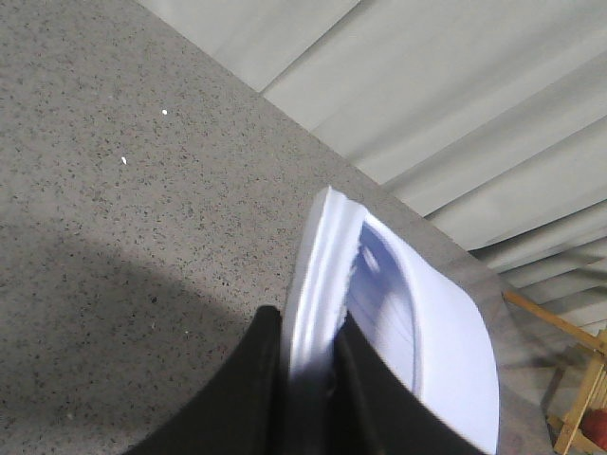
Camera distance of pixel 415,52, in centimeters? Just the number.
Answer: 56.0
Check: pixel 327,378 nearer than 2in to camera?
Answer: no
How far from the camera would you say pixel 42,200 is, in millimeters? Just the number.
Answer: 299
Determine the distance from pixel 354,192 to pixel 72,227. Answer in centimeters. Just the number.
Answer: 40.4
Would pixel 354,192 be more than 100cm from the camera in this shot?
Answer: no
